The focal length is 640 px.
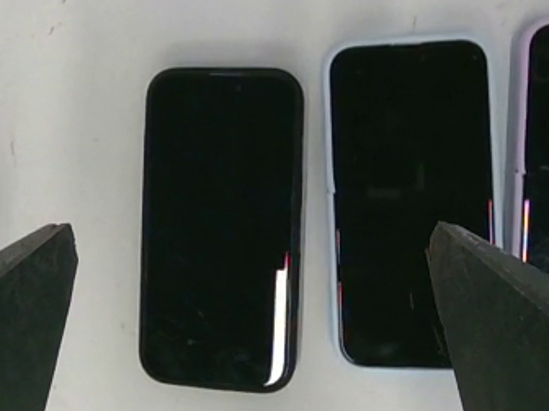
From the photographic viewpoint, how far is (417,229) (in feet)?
0.95

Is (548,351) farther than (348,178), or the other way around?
(348,178)

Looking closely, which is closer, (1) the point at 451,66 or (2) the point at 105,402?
(1) the point at 451,66

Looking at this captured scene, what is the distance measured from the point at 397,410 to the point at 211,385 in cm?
8.8

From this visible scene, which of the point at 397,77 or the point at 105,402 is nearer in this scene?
the point at 397,77

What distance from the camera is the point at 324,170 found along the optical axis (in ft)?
0.99

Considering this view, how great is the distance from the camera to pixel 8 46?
32.3 centimetres

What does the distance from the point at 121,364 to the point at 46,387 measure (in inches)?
7.80

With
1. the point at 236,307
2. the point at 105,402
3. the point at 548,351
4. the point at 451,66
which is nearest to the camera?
the point at 548,351

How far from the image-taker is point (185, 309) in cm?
30.9

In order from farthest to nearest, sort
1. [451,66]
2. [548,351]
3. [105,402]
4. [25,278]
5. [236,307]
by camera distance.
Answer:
1. [105,402]
2. [236,307]
3. [451,66]
4. [25,278]
5. [548,351]

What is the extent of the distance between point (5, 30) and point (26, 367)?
0.837 feet

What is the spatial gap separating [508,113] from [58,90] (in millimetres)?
218

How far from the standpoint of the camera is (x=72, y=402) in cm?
32.8

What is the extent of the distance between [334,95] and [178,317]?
0.13 metres

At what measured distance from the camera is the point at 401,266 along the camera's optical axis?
291mm

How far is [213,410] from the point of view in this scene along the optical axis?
317mm

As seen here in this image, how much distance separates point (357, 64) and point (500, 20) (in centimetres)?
6.8

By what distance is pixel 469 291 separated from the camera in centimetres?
12.6

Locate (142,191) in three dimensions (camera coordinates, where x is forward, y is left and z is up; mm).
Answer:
(311, 64, 7)

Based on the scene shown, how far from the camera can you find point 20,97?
32.3 centimetres

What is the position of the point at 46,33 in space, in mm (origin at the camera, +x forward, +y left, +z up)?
(319, 117, 89)

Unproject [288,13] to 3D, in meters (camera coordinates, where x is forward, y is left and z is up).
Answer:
(0.301, -0.007, 0.092)
